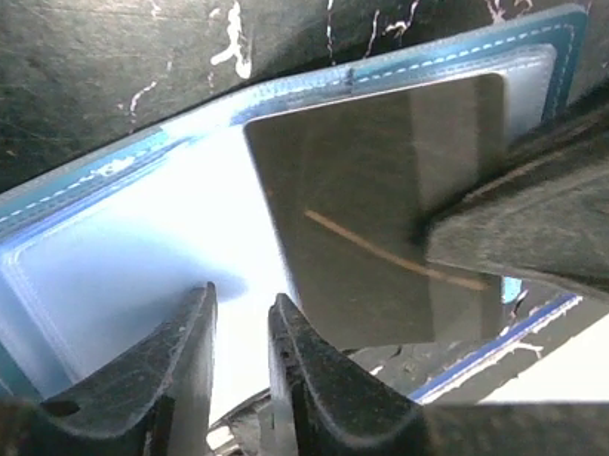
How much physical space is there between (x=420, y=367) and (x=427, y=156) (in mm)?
162

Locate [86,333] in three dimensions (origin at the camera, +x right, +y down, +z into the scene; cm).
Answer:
(-4.9, 2.4, 12.6)

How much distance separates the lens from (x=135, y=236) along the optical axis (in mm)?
122

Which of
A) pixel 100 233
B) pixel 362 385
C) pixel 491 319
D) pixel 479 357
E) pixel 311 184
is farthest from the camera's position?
pixel 479 357

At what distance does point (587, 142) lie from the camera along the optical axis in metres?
0.123

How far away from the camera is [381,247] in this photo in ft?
0.510

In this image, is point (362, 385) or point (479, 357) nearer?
point (362, 385)

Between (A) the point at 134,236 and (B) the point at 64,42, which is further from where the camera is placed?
(A) the point at 134,236

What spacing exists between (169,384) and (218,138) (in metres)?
0.059

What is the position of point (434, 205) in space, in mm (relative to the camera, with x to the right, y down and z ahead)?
(31, -6, 146)

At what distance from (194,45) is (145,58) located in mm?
10

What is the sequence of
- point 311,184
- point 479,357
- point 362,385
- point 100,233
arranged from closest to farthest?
point 362,385, point 100,233, point 311,184, point 479,357

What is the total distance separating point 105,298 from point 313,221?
5.4cm

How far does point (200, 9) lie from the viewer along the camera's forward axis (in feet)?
0.358

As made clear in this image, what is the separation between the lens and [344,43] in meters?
0.135

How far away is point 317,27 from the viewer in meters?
0.128

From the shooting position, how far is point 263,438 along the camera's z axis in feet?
0.750

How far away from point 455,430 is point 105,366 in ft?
0.228

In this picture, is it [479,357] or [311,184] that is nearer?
[311,184]

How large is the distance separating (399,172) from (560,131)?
0.035 meters

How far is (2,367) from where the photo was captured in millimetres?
118

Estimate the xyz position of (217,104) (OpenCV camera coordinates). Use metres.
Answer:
(-0.019, -0.026, 0.122)

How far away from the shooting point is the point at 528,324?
1.035 ft
